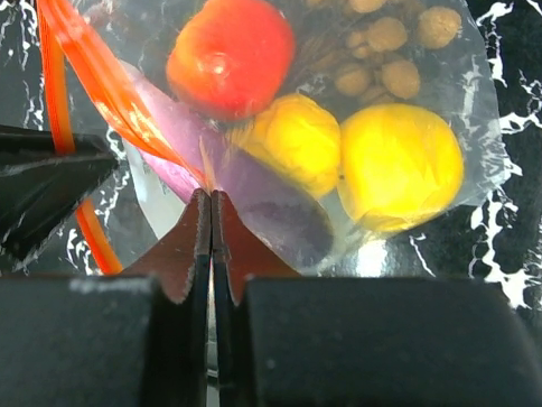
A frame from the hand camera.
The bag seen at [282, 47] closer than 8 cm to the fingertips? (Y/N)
N
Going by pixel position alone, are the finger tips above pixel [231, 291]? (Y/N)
Y
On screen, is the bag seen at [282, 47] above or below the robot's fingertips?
above
